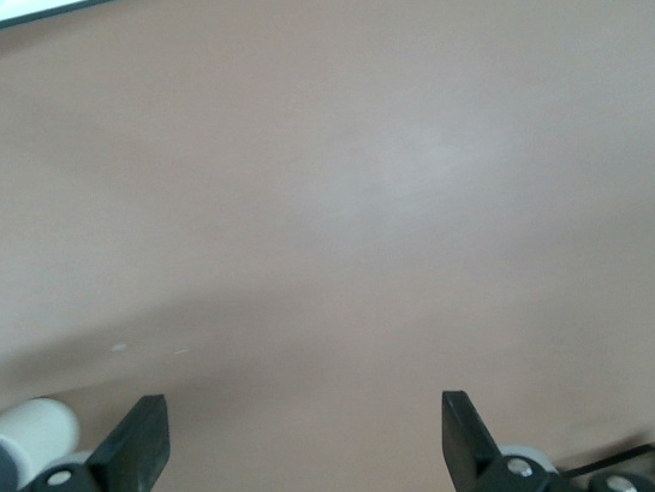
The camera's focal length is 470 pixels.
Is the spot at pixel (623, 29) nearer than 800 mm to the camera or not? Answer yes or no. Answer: yes
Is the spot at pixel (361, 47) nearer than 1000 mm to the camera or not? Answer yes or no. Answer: yes
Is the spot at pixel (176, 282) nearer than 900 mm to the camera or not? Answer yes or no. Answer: yes
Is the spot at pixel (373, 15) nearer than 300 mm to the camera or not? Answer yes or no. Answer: no
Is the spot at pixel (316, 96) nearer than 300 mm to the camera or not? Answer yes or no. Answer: no
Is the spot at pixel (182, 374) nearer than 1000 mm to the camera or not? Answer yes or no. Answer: yes
